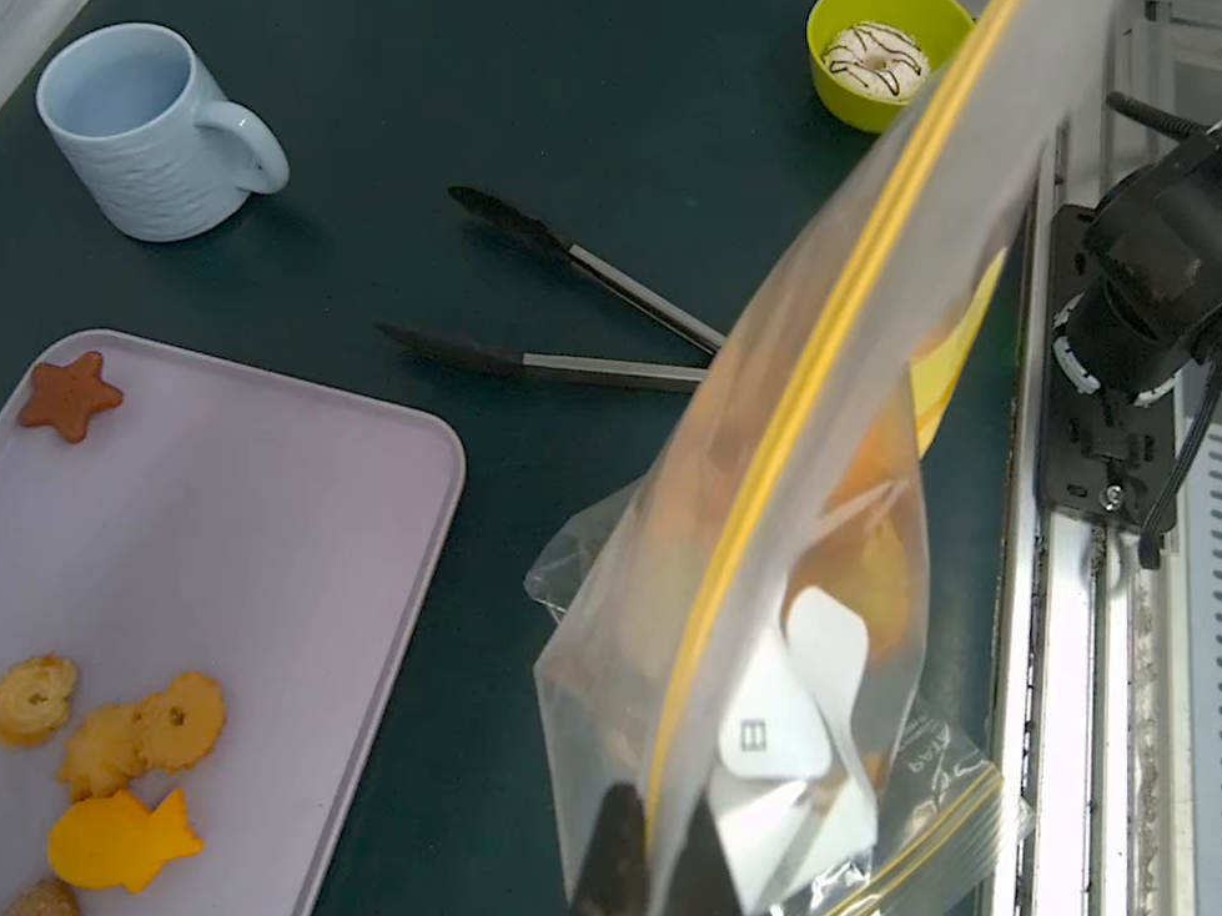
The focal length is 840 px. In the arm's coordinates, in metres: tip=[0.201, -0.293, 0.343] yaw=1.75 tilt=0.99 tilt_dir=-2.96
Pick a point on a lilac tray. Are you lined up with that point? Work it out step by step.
Lilac tray: at (268, 572)
Going straight down, the gripper lands at: (660, 870)
Offset right in the image ≈ -0.203 m
Offset up in the image ≈ 0.129 m
Image right, in the arm's axes = (cos(yaw), sin(yaw)) = (cos(1.75), sin(1.75)) = (-0.178, 0.984)
Image up, in the arm's axes = (-sin(yaw), cos(yaw)) = (-0.984, -0.178)
Move = offset right × image right + offset up × image up = -0.203 × (-0.178, 0.984) + 0.129 × (-0.984, -0.178) = (-0.091, -0.223) m
New position = tip + move = (0.201, -0.293) + (-0.091, -0.223) = (0.110, -0.516) m
Length of the move = √((-0.091)² + (-0.223)²) = 0.241 m
Lined up (within 0.02 m)? 0.241 ≥ 0.02, so no
